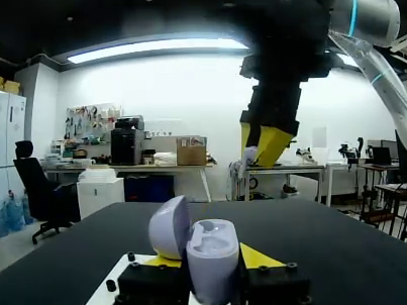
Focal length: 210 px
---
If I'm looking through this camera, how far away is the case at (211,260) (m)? 0.08 meters
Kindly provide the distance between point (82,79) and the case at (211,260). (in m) 4.06 meters
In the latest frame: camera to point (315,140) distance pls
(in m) 2.78 meters
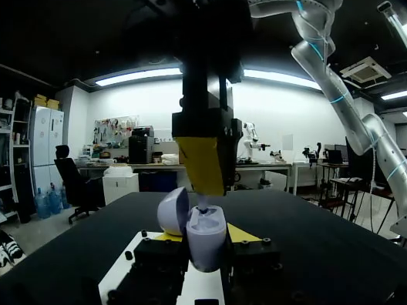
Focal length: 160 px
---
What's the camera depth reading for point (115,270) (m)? 0.16 meters
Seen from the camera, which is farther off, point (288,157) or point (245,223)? point (288,157)
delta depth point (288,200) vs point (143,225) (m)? 0.17 meters
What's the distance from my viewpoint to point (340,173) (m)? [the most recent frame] 2.56 meters
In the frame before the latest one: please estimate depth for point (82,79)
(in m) 3.22 meters
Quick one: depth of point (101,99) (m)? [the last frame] 3.17 meters
